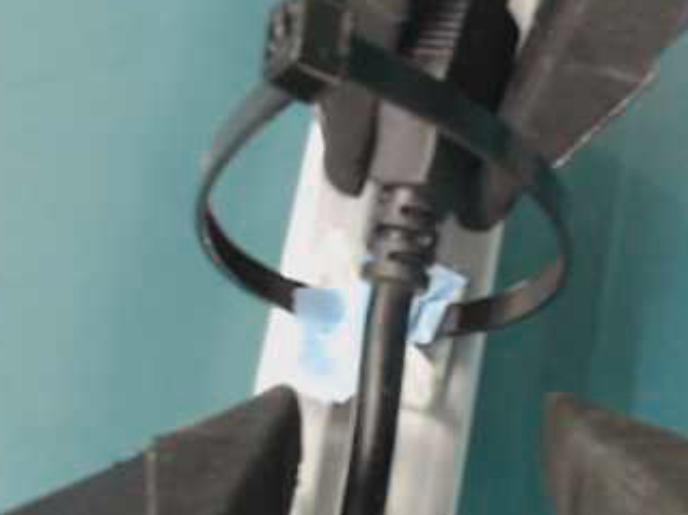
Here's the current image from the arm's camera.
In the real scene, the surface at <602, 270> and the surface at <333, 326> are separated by 6 cm, point to point.
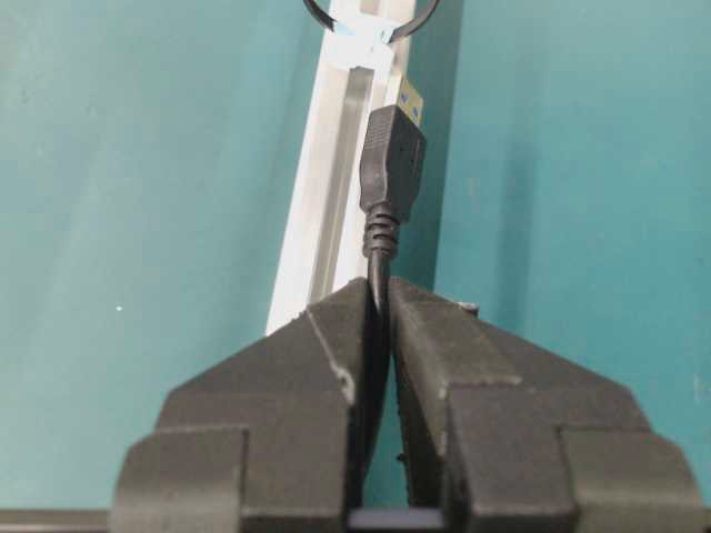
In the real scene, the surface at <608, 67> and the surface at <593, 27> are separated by 2 cm, point to point.
